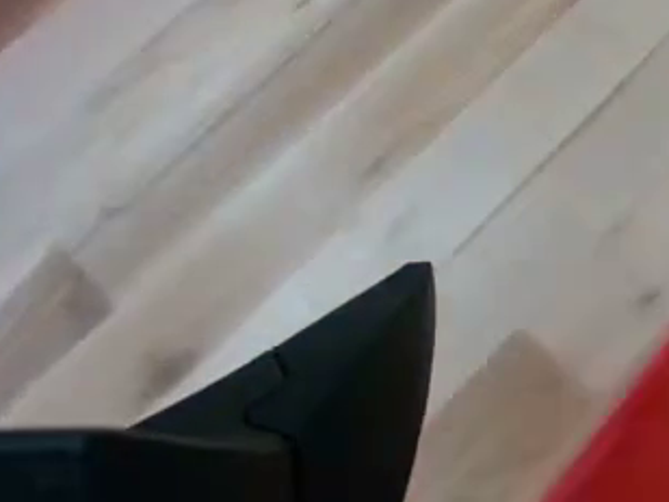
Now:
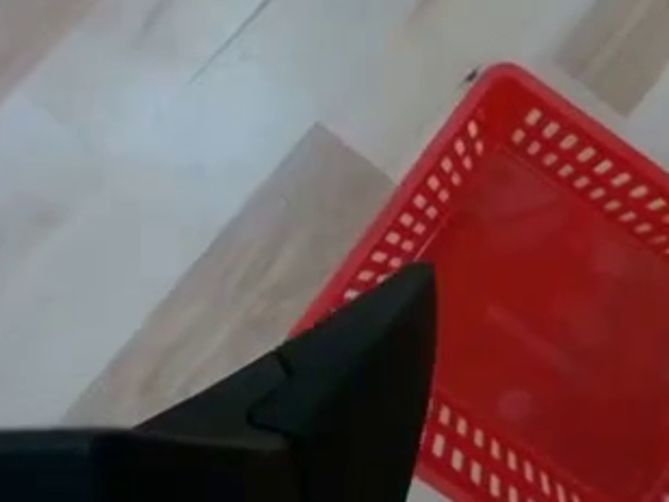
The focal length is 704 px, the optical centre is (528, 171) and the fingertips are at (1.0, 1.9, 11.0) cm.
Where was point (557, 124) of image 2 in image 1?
out of view
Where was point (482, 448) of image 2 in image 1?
out of view
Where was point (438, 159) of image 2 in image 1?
[641, 389]
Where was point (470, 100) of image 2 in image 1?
out of view
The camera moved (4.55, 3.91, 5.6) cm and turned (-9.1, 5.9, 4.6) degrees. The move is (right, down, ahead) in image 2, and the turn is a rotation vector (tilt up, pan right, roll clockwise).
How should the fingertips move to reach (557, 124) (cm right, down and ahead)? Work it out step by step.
Same point in image 1: out of view, so can't triangulate
Depth ≈ 22.2 cm
Right of the camera = (x - centre x) × depth / focal length = (557 - 528) × 22.2 / 704 = 0.9 cm
Down from the camera = (y - centre y) × depth / focal length = (124 - 171) × 22.2 / 704 = -1.5 cm
Offset = (right, down, depth) - fingertips = (0.9, -1.5, 22.2) - (1.0, 1.9, 11.0) = (-0.1, -3.4, 11.2) cm
Between the fingers? no
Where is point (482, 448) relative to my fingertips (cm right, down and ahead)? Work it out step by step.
Same point in image 1: out of view, so can't triangulate
Depth ≈ 23.4 cm
Right of the camera = (x - centre x) × depth / focal length = (482 - 528) × 23.4 / 704 = -1.5 cm
Down from the camera = (y - centre y) × depth / focal length = (448 - 171) × 23.4 / 704 = 9.2 cm
Offset = (right, down, depth) - fingertips = (-1.5, 9.2, 23.4) - (1.0, 1.9, 11.0) = (-2.5, 7.3, 12.4) cm
Between the fingers? no
